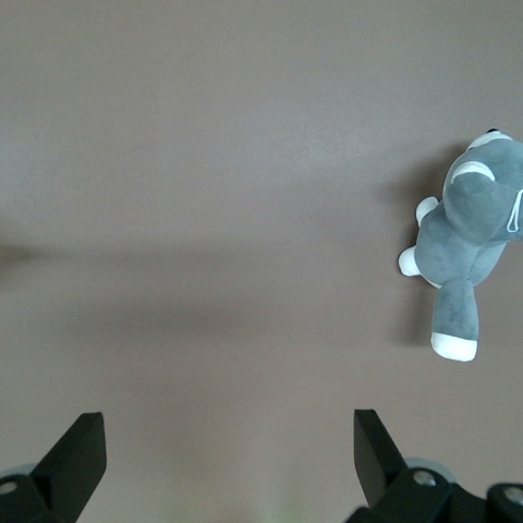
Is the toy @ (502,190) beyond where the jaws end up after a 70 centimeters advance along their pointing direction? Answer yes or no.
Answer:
no
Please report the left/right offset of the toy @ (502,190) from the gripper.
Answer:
26.6 centimeters right
